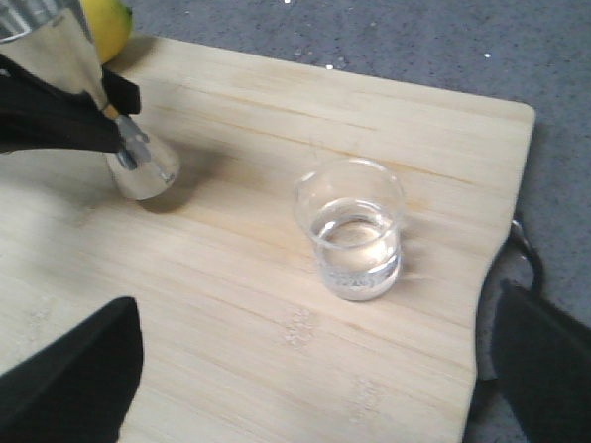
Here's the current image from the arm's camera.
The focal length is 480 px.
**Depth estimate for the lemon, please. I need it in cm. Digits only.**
35.1

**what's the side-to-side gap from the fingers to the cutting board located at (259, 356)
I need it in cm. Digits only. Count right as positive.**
-2.9

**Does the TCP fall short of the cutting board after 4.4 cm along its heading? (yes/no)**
yes

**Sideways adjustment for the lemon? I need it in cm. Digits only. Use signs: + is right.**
-14.8

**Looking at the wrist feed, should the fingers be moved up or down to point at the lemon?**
up

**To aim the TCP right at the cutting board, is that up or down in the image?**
down

